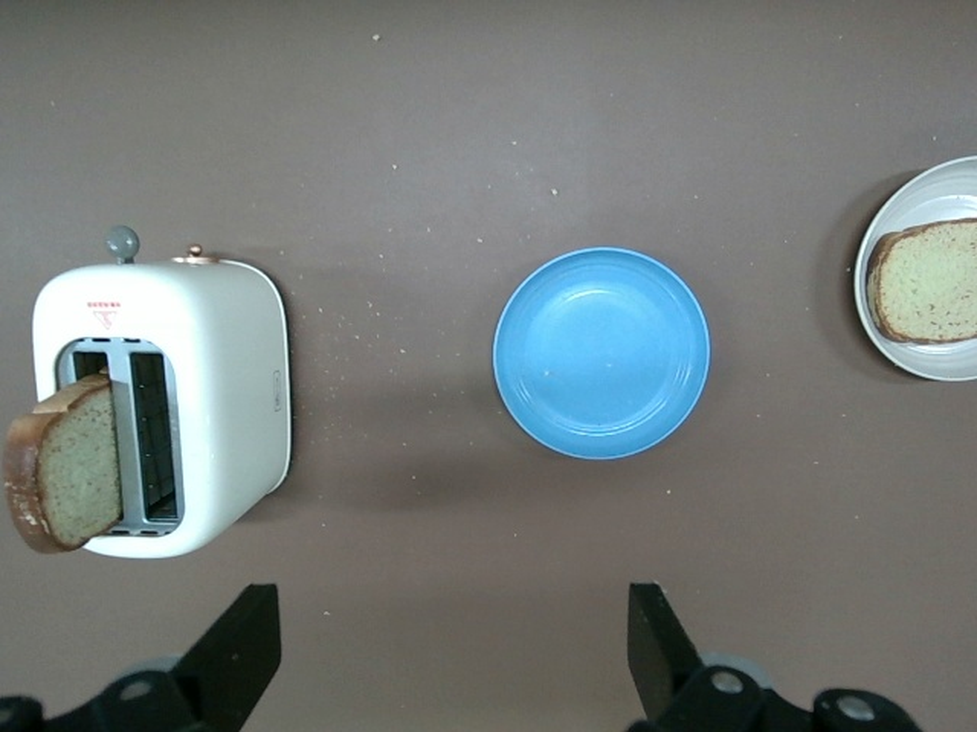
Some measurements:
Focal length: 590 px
> Is the tan bread slice at column 63, row 484 left or right of the robot hand?
Left.
> Is the toaster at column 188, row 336 left or right of the robot hand?
Left.
> Is the blue plate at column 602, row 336 left or right of the robot hand?
Right.
> gripper pushed 300 mm where it points... still short of the tan bread slice at column 63, row 484? (yes/no)
No.
